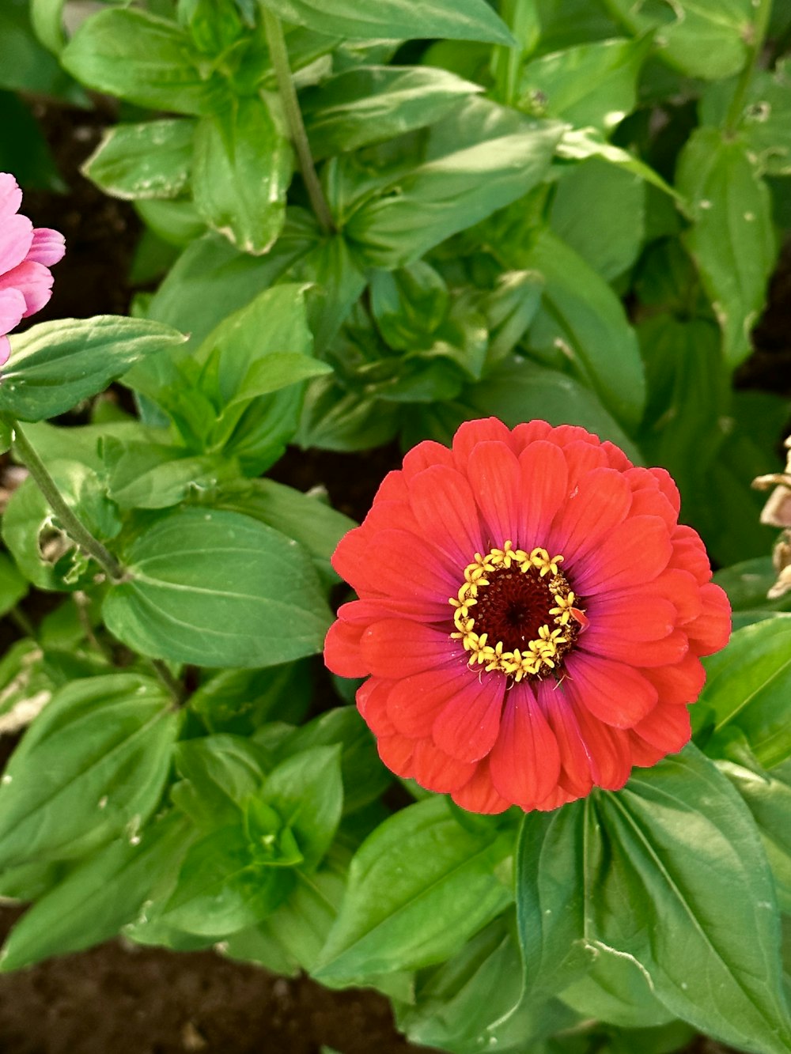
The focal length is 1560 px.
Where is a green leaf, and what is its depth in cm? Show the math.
Location: (729, 231)
Endpoints: (712, 130), (746, 355)
Size in the image = √((746 − 712)² + (355 − 130)²) = 228 px
Actual size ≈ 6.5 cm
Distance = focal length × actual size / size in the image = 1560 × 6.5 / 228 = 44.5 cm
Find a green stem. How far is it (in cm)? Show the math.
Location: (297, 119)
Endpoints: (265, 7), (326, 233)
Size in the image = √((326 − 265)² + (233 − 7)²) = 234 px
Actual size ≈ 5.3 cm
Distance = focal length × actual size / size in the image = 1560 × 5.3 / 234 = 35.3 cm
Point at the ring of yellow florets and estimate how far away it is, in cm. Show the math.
Location: (547, 633)
Endpoints: (499, 549), (531, 676)
Size in the image = √((531 − 499)² + (676 − 549)²) = 131 px
Actual size ≈ 2.4 cm
Distance = focal length × actual size / size in the image = 1560 × 2.4 / 131 = 28.6 cm
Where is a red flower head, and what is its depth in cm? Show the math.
Location: (524, 617)
Endpoints: (524, 806), (527, 424)
Size in the image = √((527 − 524)² + (806 − 424)²) = 382 px
Actual size ≈ 6.8 cm
Distance = focal length × actual size / size in the image = 1560 × 6.8 / 382 = 27.8 cm
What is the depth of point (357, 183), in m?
0.387
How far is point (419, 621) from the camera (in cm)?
28.4
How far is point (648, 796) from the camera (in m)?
0.308
